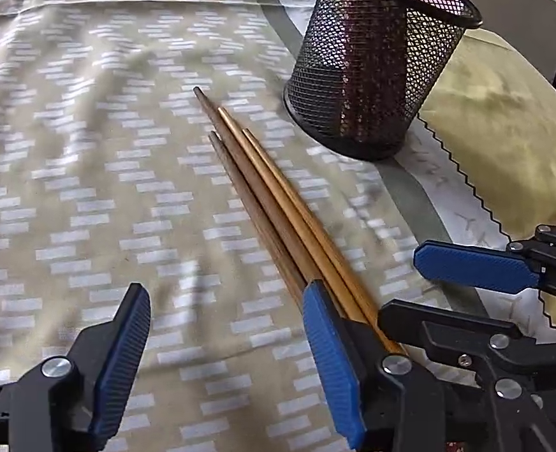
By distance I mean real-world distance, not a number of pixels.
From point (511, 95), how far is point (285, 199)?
0.324 meters

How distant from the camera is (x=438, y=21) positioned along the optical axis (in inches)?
5.87

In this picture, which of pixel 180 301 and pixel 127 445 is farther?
pixel 180 301

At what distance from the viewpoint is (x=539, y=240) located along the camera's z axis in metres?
0.161

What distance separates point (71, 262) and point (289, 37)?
233 mm

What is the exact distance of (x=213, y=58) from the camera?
0.771 ft

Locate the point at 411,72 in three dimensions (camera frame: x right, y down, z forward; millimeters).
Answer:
(69, -74, 178)

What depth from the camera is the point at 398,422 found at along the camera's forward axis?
68 mm

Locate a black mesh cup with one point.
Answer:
[375, 67]

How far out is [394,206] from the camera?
0.205m

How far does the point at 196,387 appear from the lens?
0.420 ft

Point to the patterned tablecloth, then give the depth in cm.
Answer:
(18,175), 14.9 cm

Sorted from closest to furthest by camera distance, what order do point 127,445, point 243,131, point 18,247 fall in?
point 127,445 < point 18,247 < point 243,131

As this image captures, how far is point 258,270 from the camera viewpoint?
0.530ft

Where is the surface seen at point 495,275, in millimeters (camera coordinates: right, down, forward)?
(99, 24, 157)

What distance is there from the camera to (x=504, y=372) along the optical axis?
0.104 metres

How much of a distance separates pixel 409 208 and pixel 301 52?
0.348 feet

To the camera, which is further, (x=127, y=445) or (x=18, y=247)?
(x=18, y=247)

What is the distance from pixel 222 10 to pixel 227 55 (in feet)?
0.228
